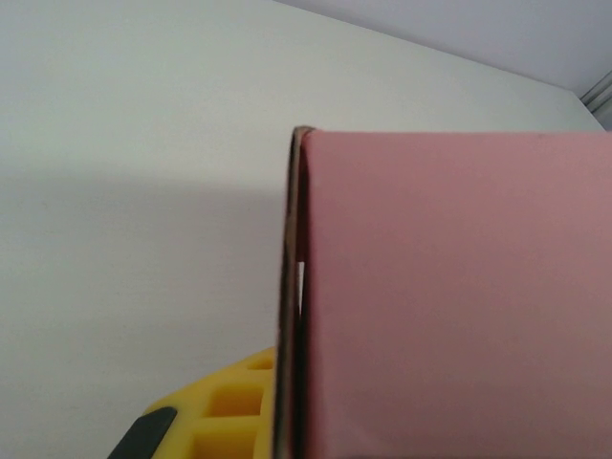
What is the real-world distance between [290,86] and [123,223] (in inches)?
8.85

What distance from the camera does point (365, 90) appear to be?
1.406 feet

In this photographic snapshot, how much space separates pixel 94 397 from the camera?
181 millimetres

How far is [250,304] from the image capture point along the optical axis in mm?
236

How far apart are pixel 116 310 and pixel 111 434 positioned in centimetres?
6.2

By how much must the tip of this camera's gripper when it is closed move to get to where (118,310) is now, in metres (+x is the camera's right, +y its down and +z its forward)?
(-0.104, 0.010, 0.114)

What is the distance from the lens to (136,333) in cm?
20.4

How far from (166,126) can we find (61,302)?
15.3 cm

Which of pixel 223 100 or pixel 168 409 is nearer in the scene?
pixel 168 409

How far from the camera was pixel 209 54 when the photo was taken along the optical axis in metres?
0.362

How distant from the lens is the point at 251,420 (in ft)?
0.200

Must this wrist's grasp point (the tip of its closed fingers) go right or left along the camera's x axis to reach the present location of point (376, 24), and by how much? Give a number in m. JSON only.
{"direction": "right", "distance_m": 0.110}

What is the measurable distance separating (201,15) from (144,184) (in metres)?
0.238

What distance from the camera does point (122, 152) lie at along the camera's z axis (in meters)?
0.265

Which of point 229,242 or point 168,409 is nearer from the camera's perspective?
point 168,409

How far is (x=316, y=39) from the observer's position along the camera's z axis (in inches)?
17.84

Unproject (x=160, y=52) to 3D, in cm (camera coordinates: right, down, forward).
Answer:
(-13.0, -16.1, 33.8)

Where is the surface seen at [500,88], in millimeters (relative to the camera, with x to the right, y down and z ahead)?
(306, -218, 574)

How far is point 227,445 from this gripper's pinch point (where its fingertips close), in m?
0.037

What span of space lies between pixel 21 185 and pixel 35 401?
12.8cm

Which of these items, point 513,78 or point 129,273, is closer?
point 129,273

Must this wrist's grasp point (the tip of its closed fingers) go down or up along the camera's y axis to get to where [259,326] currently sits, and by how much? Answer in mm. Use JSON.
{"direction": "down", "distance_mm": 25}

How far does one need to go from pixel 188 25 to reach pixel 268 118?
0.454 feet

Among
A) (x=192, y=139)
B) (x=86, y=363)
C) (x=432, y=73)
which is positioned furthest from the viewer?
(x=432, y=73)

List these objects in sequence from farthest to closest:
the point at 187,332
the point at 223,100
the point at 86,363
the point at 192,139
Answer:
the point at 223,100 → the point at 192,139 → the point at 187,332 → the point at 86,363

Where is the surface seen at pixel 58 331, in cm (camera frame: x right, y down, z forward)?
(-12.5, 5.2, 19.1)

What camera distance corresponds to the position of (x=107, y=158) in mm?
258
